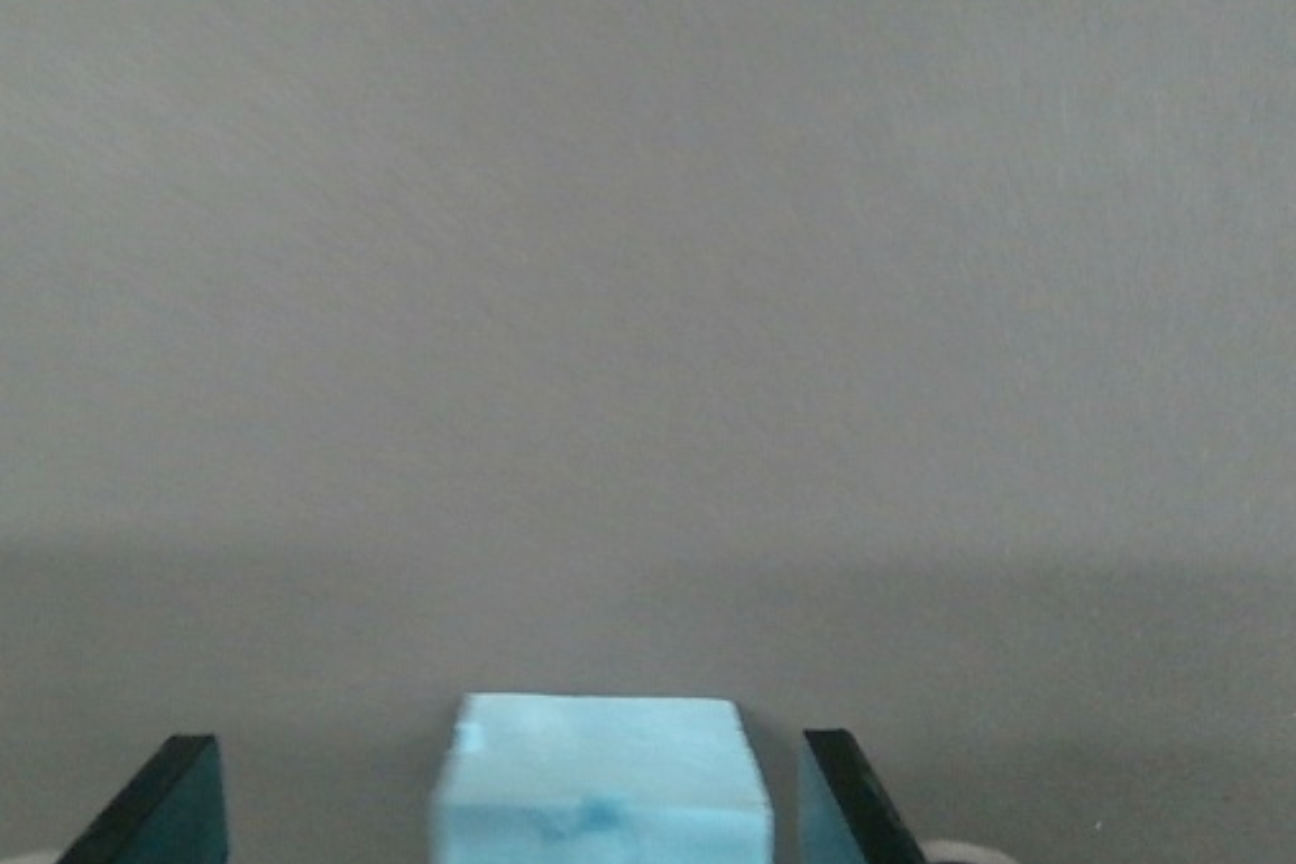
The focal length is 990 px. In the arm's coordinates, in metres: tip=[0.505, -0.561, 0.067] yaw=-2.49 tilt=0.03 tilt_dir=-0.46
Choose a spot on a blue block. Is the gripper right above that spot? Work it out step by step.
Blue block: at (596, 852)
Spot straight below the gripper: (539, 664)
Gap right in the picture ~ 0.013 m
Gap up in the picture ~ -0.021 m
Picture right, in the arm's axes = (cos(yaw), sin(yaw)) = (cos(-2.49), sin(-2.49)) = (-0.795, -0.606)
Picture up, in the arm's axes = (-sin(yaw), cos(yaw)) = (0.606, -0.795)
Move = gap right * picture right + gap up * picture up = 0.013 * (-0.795, -0.606) + (-0.021) * (0.606, -0.795) = (-0.023, 0.009) m
Target = tip + move = (0.505, -0.561) + (-0.023, 0.009) = (0.482, -0.552) m
Length of the move = sqrt((-0.023)**2 + 0.009**2) = 0.025 m
Lined up (within 0.02 m)? 0.025 >= 0.02, so no
